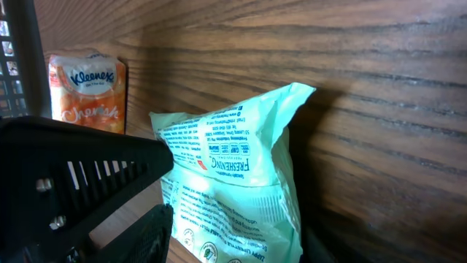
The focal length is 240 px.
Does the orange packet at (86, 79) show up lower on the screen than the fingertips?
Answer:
No.
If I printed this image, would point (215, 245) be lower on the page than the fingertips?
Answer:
Yes.
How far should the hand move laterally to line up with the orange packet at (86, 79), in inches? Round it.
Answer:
Around 4 inches left.
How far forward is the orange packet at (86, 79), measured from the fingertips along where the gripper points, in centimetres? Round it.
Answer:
11 centimetres.
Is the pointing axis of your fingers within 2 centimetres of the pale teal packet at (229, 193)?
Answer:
Yes.
